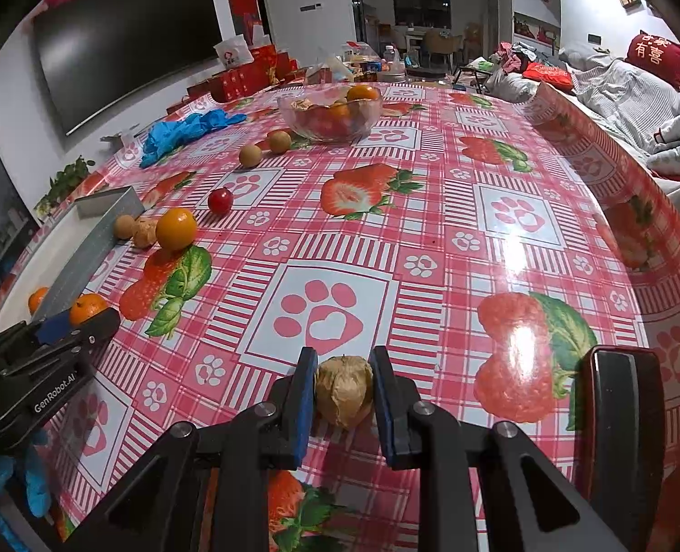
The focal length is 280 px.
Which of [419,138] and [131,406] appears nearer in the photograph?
[131,406]

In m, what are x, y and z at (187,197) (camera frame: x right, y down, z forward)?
(-0.165, -0.087, 0.262)

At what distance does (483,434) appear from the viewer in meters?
0.064

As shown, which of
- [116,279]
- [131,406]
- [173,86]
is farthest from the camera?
[173,86]

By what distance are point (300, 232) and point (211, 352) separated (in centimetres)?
10.2

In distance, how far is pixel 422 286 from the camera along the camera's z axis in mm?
153

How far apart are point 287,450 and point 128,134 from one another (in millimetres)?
2188

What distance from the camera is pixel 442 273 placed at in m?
0.158

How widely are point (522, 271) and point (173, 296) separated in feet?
0.770

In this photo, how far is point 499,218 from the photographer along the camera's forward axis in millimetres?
186

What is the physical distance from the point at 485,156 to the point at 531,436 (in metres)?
0.272

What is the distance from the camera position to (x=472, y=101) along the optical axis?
15.90 inches

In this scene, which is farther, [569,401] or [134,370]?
[134,370]

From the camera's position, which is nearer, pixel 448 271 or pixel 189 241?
pixel 448 271

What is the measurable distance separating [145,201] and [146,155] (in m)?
0.220

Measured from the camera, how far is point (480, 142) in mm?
279

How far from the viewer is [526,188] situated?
0.693ft

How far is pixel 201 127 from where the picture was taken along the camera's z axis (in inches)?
16.26

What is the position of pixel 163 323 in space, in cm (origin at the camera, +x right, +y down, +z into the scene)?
(-11.7, 3.0, 15.6)

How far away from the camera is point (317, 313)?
14.9 centimetres

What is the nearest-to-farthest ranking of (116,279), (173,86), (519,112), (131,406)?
1. (131,406)
2. (116,279)
3. (519,112)
4. (173,86)

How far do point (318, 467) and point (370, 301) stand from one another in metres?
0.089

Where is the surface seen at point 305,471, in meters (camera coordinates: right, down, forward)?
(-0.015, 0.082, 0.096)
